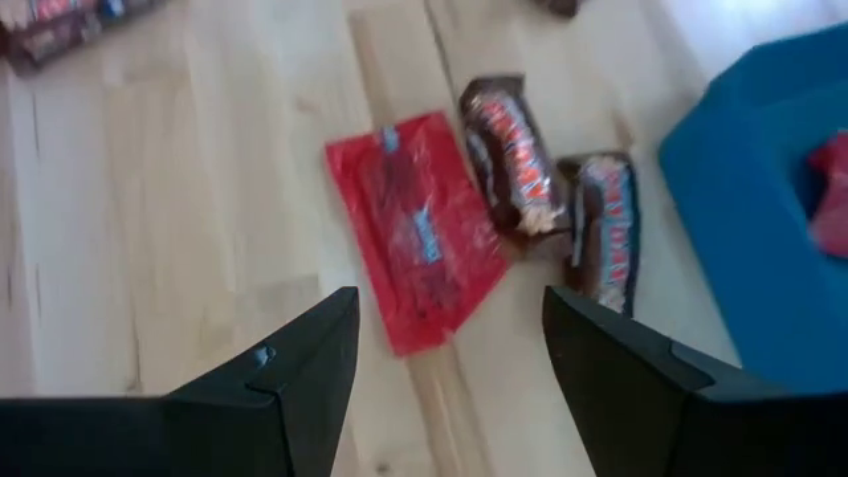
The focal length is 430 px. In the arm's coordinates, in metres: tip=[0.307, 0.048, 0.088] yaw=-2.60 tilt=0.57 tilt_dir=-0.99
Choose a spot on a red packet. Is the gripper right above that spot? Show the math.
Red packet: pixel (437, 265)
Spot straight below the gripper: (450, 318)
Gap right in the image ≈ -0.006 m
Gap up in the image ≈ 0.025 m
Image right, in the arm's axes = (cos(yaw), sin(yaw)) = (cos(-2.60), sin(-2.60)) = (-0.857, -0.516)
Image up, in the arm's axes = (-sin(yaw), cos(yaw)) = (0.516, -0.857)
Move = gap right × image right + gap up × image up = -0.006 × (-0.857, -0.516) + 0.025 × (0.516, -0.857) = (0.018, -0.018) m
New position = tip + move = (0.307, 0.048) + (0.018, -0.018) = (0.325, 0.030) m
Distance to move = √(0.018² + (-0.018)²) = 0.025 m
Lined up (within 0.02 m)? 0.025 ≥ 0.02, so no
